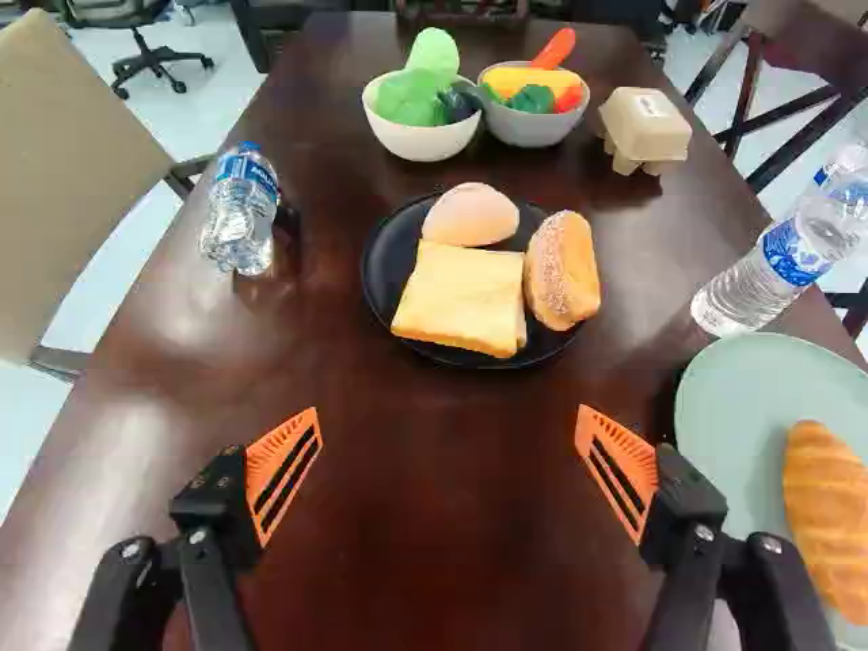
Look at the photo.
the sugared roll at (563,269) physical width	71 mm
foreground pick, the pale green plate at (733,408) vs the small carton at (644,125)	The pale green plate
the black plate at (383,262) camera distance	357 mm
viewer distance to the bread slice at (460,290)	301 mm
